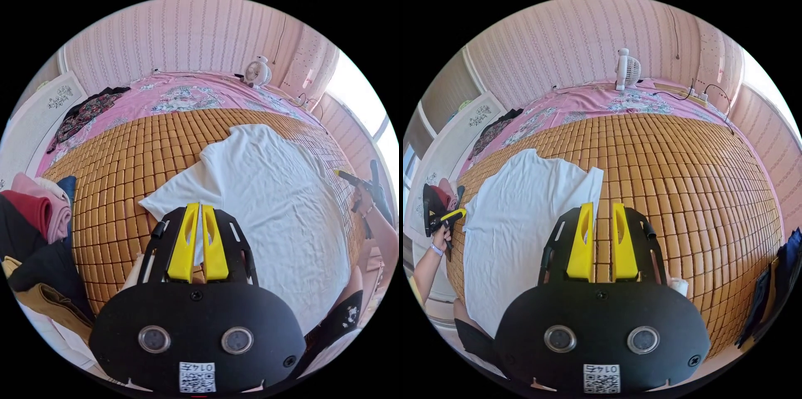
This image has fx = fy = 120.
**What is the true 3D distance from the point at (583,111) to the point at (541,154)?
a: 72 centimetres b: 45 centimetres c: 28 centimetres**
c

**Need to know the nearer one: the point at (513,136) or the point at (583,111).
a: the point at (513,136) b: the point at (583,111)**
b

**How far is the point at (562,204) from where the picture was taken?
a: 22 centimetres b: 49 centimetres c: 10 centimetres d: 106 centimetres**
a

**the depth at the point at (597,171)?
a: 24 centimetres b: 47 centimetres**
a

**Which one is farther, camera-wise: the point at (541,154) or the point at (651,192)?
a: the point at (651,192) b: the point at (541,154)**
b

